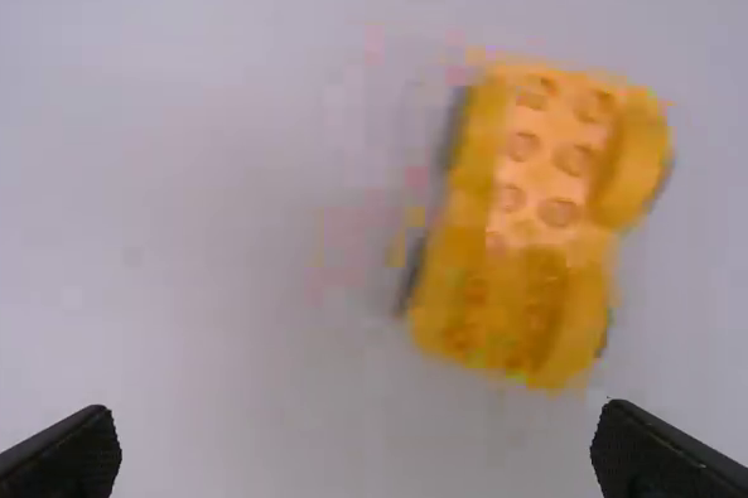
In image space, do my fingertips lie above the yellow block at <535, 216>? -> No.
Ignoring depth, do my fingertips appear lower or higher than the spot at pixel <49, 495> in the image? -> Higher.
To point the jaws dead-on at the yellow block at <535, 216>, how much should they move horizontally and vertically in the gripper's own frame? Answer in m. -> Right 0.046 m, up 0.025 m.
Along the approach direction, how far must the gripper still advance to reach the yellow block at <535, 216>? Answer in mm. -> Approximately 48 mm.
